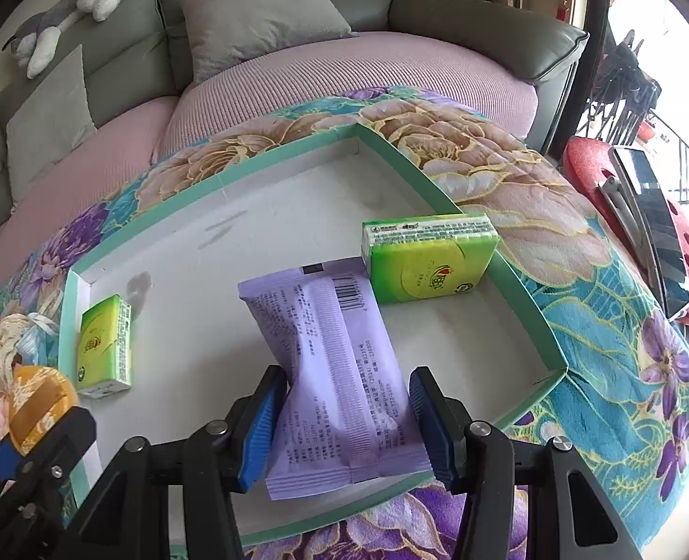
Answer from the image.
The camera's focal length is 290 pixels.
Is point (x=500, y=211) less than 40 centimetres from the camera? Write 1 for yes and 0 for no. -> 1
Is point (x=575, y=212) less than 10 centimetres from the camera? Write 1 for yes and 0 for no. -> 0
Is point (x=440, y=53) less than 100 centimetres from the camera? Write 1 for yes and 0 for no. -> 1
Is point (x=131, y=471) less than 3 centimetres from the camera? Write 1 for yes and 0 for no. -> 0
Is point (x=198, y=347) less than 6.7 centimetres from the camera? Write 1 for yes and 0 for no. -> 0
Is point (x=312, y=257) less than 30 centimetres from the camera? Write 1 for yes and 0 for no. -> 1
